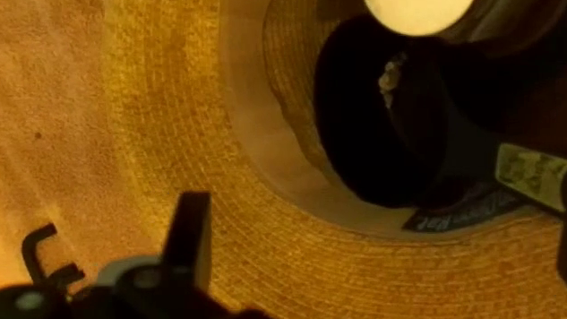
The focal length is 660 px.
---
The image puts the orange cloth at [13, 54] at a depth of 0.529 m.
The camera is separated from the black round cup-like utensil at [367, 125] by 0.321 m.
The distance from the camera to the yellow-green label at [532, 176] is 0.213 m.
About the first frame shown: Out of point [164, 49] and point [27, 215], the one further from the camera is point [27, 215].
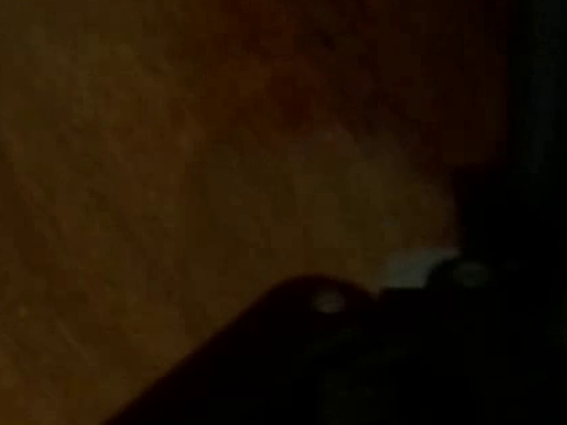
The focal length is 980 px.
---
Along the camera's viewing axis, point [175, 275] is 0.196 m out.
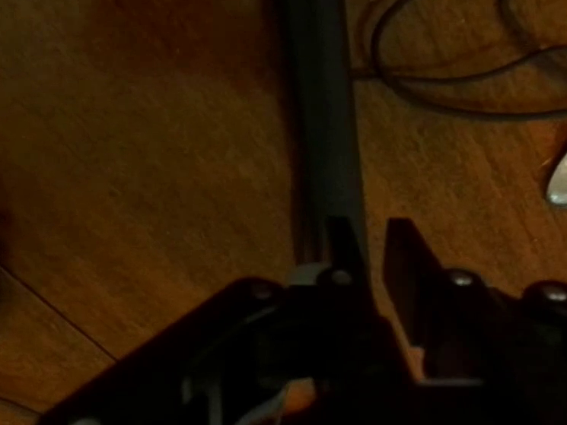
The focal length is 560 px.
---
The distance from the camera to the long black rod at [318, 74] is 0.222 m.
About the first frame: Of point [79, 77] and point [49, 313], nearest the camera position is point [49, 313].
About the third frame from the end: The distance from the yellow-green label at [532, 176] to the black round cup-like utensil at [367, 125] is 0.118 m.
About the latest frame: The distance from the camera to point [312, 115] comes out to 0.231 m.
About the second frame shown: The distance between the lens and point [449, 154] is 0.186 m.
